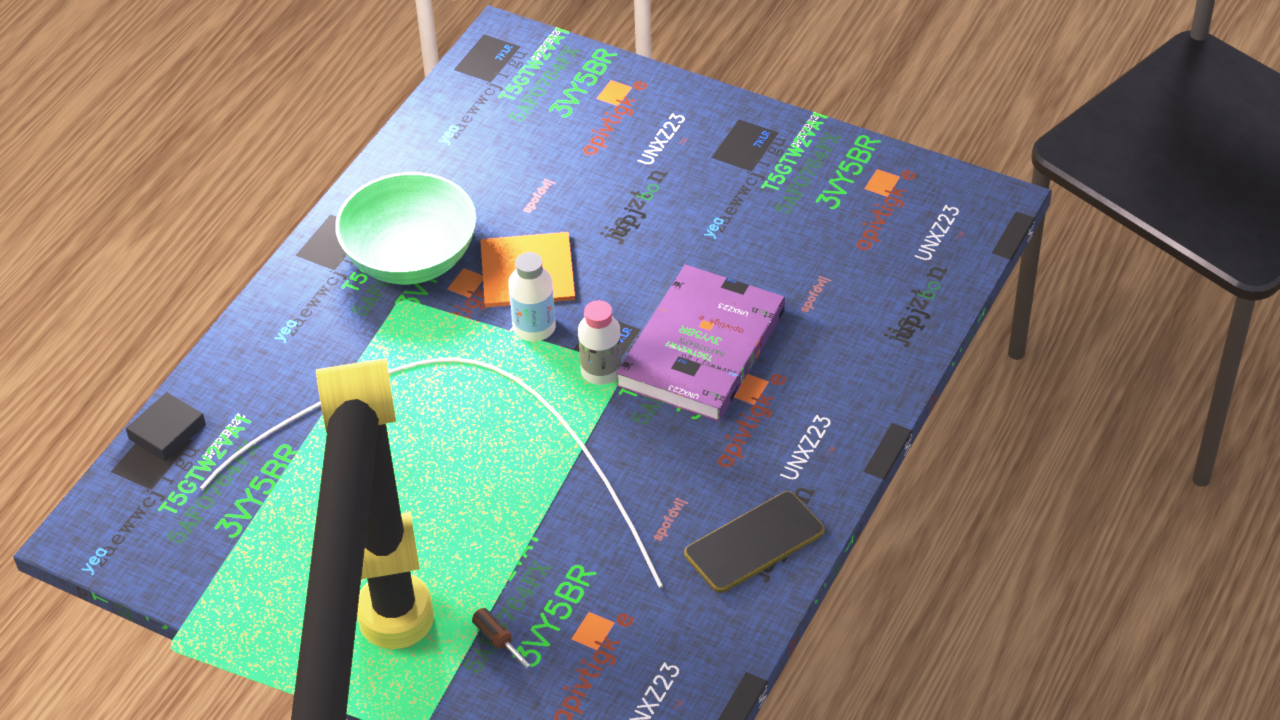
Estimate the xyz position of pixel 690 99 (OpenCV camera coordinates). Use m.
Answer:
(0.063, -0.326, 2.933)

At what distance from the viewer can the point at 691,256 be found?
9.027 ft

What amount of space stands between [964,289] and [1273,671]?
1095 mm

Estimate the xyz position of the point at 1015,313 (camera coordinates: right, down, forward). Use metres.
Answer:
(0.612, -0.076, 3.817)

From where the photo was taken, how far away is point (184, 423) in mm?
2573

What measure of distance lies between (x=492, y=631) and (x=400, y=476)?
0.247 metres

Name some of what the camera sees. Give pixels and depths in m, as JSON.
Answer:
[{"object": "phone", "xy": [754, 542], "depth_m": 2.461}, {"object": "tile", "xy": [504, 265], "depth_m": 2.740}]

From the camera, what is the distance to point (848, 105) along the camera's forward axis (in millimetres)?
4314

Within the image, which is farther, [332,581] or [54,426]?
[54,426]

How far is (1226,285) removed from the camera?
3383 mm

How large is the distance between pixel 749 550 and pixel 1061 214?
6.006ft

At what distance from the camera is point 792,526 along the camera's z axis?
8.115 feet

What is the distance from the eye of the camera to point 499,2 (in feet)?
14.876

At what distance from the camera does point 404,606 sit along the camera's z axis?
7.764 ft

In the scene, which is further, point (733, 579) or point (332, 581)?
point (733, 579)

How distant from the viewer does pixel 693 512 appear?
2500mm

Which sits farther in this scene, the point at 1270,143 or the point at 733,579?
the point at 1270,143

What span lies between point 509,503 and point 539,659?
8.04 inches
